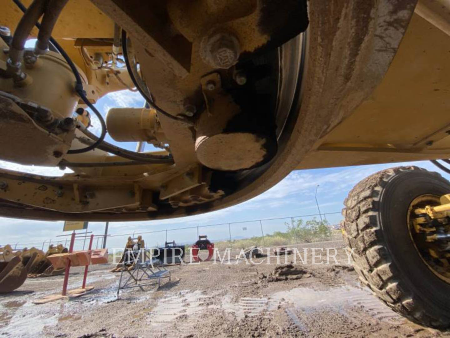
(1) What's the actual width across the hydraulic hose near (x=124, y=151)?
Solution: 3 cm
(2) How long does the yellow attachment near (x=134, y=125) measure from end to end?
Solution: 24 cm
(3) What's the range from the camera to the hydraulic hose near (x=124, y=151)?
Solution: 127 cm
(4) would the yellow attachment near (x=134, y=125) be more than 30 cm across
Reply YES or NO.
Solution: NO
(5) Compare the depth of the red metal stand near (x=68, y=265) and the yellow attachment near (x=134, y=125); which is closer to the camera?
Solution: the yellow attachment
(6) need distance the yellow attachment near (x=134, y=125) to the black rubber hose near (x=107, y=164)
Solution: 24 cm
